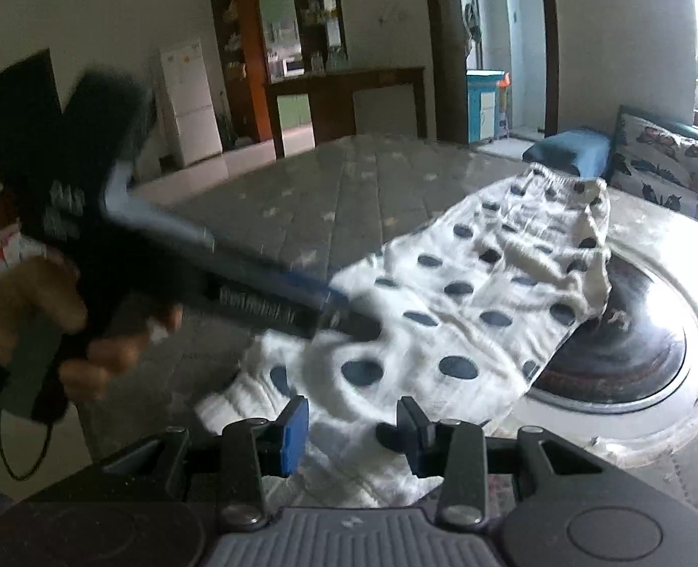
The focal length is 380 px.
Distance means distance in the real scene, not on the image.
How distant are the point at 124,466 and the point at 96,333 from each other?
121 millimetres

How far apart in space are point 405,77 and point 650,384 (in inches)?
97.76

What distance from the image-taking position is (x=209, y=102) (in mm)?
3743

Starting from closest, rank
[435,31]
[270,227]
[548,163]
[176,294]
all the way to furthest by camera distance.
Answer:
[176,294] < [270,227] < [548,163] < [435,31]

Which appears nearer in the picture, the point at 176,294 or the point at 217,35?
the point at 176,294

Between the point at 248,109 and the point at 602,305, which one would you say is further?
the point at 248,109

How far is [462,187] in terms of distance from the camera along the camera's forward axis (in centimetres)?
49.6

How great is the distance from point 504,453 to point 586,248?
29.3 centimetres

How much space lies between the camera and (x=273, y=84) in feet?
7.583

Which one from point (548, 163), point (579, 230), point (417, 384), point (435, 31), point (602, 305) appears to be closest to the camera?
point (417, 384)

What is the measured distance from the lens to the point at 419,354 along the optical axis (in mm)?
214

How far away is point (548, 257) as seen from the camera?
308 millimetres

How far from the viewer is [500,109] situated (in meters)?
3.244

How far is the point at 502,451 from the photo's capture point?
0.264 ft

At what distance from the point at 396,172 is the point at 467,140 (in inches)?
91.08

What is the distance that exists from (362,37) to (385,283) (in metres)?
2.864

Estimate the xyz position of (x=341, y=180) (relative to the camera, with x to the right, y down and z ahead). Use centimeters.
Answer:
(-1.2, -15.9, 56.7)

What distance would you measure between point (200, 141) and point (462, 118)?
9.528ft

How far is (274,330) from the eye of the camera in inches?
6.38

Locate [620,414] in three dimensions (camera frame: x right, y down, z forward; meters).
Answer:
(0.173, 0.079, 0.183)

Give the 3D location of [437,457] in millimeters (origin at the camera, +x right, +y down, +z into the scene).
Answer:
(23, 44, 87)

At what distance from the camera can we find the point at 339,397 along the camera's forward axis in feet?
0.616

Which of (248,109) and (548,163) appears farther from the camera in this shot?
(248,109)
